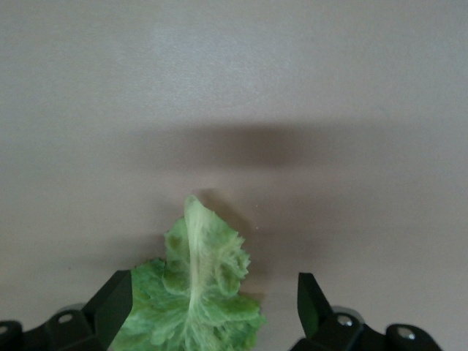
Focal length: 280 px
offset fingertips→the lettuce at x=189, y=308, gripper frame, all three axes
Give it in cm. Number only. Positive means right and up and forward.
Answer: -2.2, -3.8, 3.2
